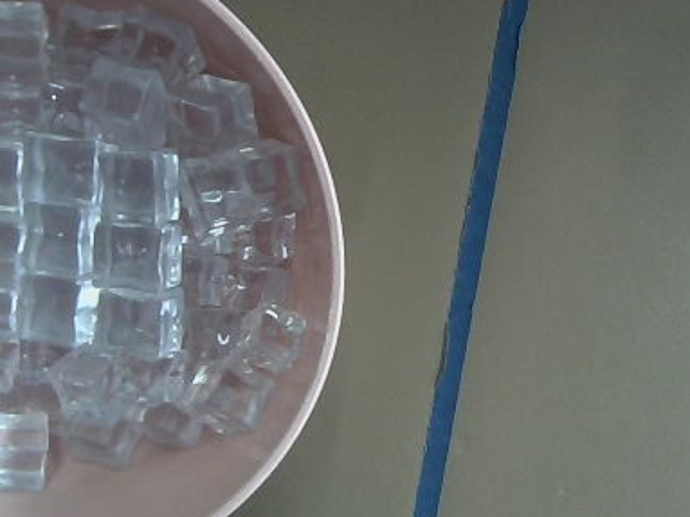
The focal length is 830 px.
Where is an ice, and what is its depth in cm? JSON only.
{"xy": [9, 444], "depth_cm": 29.5}
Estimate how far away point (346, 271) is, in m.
0.345
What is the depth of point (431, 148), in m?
0.340
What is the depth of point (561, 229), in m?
0.346
